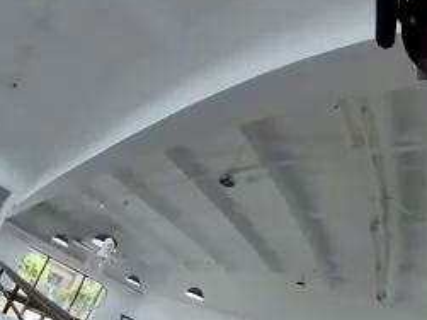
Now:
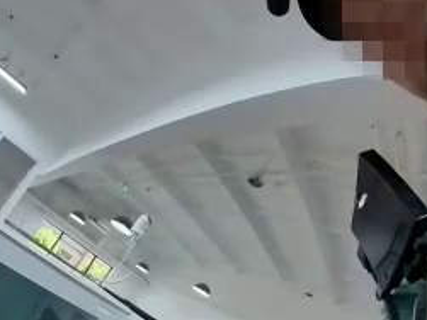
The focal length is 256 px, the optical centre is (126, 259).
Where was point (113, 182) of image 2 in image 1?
[89, 201]
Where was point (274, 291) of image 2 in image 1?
[267, 284]
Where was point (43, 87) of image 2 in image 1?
[6, 117]
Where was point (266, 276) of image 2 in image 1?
[256, 271]
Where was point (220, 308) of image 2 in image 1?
[215, 310]
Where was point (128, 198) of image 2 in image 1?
[107, 214]
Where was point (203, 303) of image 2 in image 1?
[198, 307]
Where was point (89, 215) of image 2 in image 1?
[71, 236]
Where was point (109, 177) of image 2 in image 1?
[85, 197]
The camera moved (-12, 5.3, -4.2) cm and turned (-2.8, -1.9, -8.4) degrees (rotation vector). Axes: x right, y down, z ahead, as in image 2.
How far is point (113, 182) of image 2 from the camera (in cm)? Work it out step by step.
In image 1: (89, 201)
Lens distortion: small
With the camera's turn undone = (89, 201) rotated by (2.8, 1.9, 8.4) degrees = (107, 184)
Shift in x = 107 - 113 = -6 px, too small to triangulate
Estimated depth ≈ 638.7 cm
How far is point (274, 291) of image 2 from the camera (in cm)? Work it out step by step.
In image 1: (267, 284)
Lens distortion: too large to triangulate
Estimated depth ≈ 604.9 cm
